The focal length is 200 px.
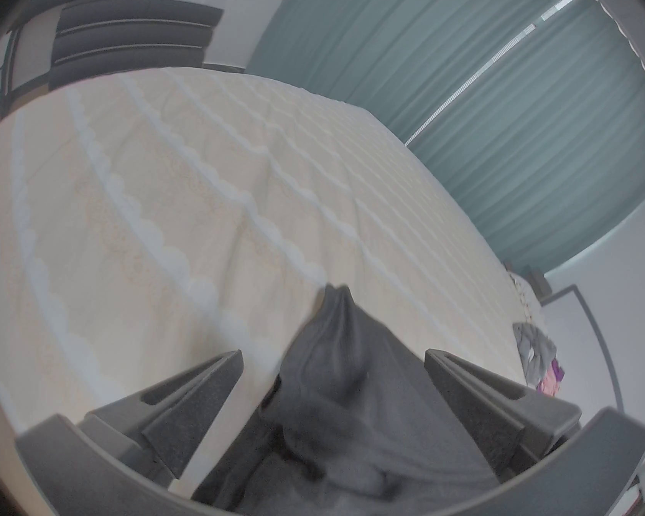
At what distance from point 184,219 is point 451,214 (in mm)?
826

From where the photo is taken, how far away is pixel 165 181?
13.0 cm

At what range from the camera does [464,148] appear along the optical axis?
3.536ft

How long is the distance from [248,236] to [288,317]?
0.224 feet

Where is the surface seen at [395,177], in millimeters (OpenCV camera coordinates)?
(188, -210, 473)

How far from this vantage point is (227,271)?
0.127 meters

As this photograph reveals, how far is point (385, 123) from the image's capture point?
123.9 centimetres

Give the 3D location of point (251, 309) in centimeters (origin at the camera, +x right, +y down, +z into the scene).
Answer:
(-4.6, 3.3, 12.3)

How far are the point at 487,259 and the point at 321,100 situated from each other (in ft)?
3.117

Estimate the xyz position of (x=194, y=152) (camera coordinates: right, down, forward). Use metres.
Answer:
(-0.126, -0.103, 0.162)

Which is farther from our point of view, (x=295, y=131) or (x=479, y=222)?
(x=479, y=222)

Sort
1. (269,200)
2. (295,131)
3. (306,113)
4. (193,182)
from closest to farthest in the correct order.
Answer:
(193,182), (269,200), (295,131), (306,113)

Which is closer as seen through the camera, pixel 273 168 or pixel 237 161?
pixel 237 161

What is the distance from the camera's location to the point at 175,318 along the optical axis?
0.095 m

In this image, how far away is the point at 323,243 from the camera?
192 millimetres

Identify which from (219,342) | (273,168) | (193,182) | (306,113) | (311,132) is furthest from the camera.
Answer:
(306,113)

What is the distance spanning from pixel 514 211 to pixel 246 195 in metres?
1.830

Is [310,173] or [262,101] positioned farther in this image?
[262,101]

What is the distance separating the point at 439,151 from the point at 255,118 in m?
1.417

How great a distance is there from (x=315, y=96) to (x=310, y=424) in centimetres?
77.5

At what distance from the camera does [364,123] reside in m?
0.694

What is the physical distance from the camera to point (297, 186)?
0.715 ft

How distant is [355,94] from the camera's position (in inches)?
47.93
